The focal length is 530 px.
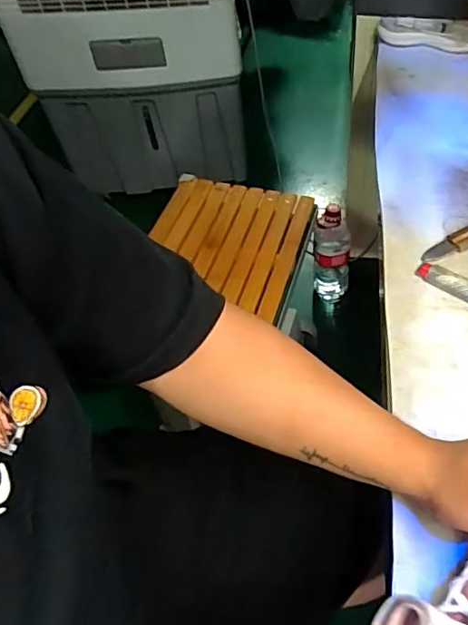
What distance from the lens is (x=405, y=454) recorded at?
1.295 ft

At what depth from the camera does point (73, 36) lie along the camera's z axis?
1433mm

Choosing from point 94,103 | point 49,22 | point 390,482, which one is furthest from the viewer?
point 94,103

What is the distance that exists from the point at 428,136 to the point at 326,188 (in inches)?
45.74

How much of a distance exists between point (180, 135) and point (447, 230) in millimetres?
1196

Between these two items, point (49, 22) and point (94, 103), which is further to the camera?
point (94, 103)

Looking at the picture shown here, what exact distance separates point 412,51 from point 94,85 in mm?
916

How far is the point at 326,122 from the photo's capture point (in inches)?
86.70

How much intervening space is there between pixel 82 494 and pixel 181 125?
1.457 m

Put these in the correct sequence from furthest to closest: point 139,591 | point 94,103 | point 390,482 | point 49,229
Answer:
point 94,103, point 139,591, point 390,482, point 49,229

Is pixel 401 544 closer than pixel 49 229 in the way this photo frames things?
No

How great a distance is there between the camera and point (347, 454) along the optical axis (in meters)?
0.409

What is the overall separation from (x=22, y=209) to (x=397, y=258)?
442 mm

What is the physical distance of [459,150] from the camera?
747 mm

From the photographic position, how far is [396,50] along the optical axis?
967 millimetres

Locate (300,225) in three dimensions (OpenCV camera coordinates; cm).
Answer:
(14.1, -17.4, 104.4)

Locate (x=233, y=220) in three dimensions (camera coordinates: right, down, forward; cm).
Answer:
(1.2, -18.3, 107.3)

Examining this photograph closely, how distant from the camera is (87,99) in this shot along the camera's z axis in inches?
61.78

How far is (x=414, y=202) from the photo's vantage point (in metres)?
0.676

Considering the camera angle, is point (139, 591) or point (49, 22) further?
point (49, 22)

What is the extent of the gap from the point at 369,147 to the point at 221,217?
39.1 centimetres

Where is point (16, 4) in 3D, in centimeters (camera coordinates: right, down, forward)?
(-49.3, -73.7, 138.1)

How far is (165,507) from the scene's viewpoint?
51.2 centimetres
